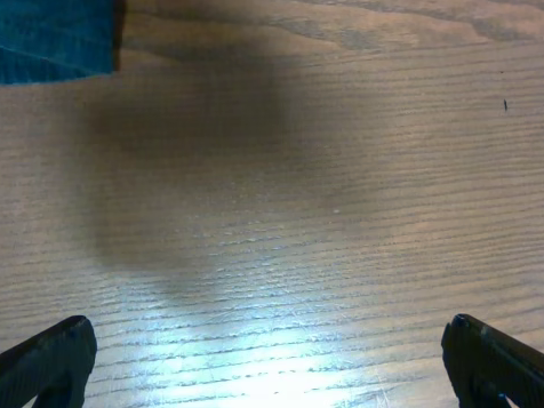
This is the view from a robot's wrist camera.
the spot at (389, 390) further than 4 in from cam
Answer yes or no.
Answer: Yes.
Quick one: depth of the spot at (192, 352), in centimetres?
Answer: 18.1
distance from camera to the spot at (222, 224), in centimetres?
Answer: 18.3
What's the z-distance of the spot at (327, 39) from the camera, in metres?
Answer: 0.192
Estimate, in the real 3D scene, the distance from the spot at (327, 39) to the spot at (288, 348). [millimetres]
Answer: 160
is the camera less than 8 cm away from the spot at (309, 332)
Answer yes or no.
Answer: No.
